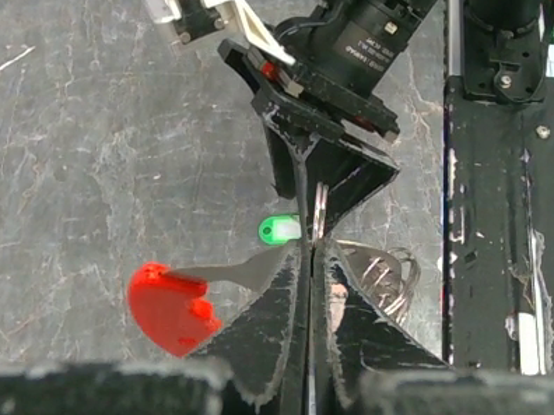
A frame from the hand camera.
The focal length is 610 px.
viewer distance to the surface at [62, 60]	543 millimeters
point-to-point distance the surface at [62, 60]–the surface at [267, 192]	229 millimeters
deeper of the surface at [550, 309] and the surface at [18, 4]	the surface at [18, 4]
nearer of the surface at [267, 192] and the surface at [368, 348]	the surface at [368, 348]
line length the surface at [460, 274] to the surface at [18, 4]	469 millimeters
